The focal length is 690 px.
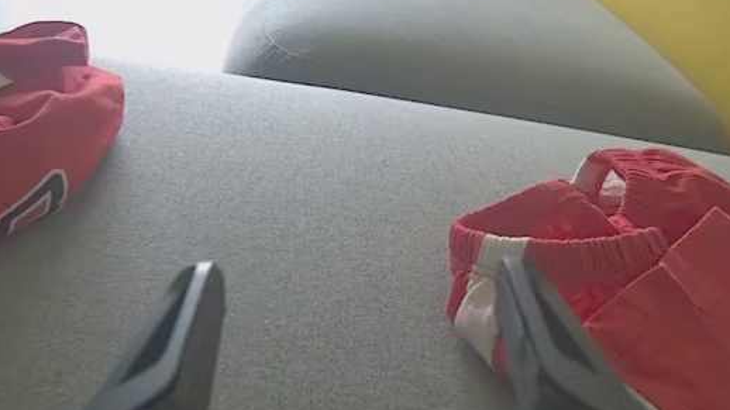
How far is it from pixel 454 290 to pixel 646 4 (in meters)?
0.864

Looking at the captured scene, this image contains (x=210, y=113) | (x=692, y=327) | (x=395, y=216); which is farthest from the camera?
(x=210, y=113)

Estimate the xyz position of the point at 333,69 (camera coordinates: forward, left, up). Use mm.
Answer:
(673, 33, 134)

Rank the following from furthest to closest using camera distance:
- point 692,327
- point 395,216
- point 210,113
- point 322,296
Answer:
1. point 210,113
2. point 395,216
3. point 322,296
4. point 692,327

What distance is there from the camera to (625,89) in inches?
29.03

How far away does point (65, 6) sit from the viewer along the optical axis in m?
1.467

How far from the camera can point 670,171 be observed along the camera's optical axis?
34.5 cm

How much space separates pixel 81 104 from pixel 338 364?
17.0 centimetres

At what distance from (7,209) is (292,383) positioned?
0.450ft

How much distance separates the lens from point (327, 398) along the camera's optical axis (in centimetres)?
25.4

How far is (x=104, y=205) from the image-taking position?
0.318 meters

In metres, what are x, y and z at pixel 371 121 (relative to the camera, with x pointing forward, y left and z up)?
(0.446, -0.003, 0.055)

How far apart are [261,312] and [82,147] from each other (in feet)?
0.381

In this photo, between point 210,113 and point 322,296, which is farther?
point 210,113

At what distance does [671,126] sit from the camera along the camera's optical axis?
0.739 metres

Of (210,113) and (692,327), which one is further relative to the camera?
(210,113)

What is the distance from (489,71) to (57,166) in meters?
0.499

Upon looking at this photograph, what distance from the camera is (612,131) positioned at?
2.373 ft

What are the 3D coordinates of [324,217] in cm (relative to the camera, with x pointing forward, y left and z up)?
(34.1, 2.1, -0.6)

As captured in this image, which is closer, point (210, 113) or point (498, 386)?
point (498, 386)

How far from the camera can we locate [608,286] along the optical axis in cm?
26.9

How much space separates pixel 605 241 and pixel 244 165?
0.189 metres

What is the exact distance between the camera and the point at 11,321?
0.828ft
